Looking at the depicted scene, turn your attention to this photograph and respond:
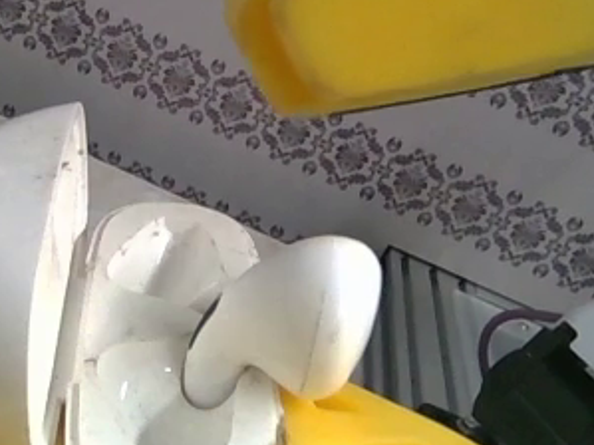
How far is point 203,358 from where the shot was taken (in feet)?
0.244

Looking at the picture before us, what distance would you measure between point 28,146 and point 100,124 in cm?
70.8

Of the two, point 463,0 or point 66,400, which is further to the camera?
point 463,0

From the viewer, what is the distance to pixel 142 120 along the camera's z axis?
75.1cm

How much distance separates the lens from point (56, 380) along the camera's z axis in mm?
69

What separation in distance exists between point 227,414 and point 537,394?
1.336 feet

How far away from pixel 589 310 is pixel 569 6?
1.276ft

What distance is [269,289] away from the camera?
0.077 m

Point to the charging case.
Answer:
[153,440]

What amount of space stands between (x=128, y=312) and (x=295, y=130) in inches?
26.51

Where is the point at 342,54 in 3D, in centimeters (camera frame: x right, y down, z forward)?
(0.5, -2.0, 9.3)

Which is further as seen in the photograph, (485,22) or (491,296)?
(491,296)

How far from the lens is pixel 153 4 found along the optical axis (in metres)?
0.696

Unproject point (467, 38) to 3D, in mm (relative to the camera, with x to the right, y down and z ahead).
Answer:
(19, -21, 92)

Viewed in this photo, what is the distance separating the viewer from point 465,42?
92 millimetres

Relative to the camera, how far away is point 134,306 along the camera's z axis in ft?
0.265

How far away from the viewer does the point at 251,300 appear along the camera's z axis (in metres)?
0.077

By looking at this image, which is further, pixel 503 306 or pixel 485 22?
pixel 503 306
